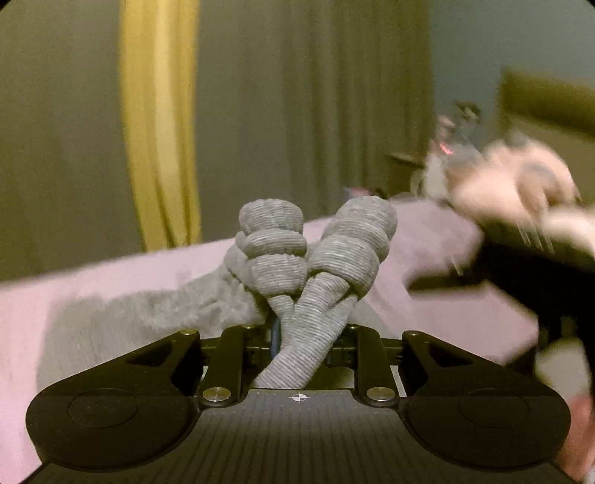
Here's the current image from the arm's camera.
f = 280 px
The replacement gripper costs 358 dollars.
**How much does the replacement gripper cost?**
The replacement gripper costs 358 dollars.

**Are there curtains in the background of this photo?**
Yes, curtains hang in the background.

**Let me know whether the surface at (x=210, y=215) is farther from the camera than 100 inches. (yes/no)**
no

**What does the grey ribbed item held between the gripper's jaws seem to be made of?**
Soft knitted fabric

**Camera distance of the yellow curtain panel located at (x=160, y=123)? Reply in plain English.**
Estimated at 34.9 inches.

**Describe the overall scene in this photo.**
A black gripper in the foreground is holding a bunched piece of grey ribbed material above a pink bed. Behind it are drab curtains with a yellow strip, and some blurry pale, plush-looking things sit on the right. The background is out of focus.

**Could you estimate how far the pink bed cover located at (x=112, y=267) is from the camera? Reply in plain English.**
About 15.9 inches from the camera.

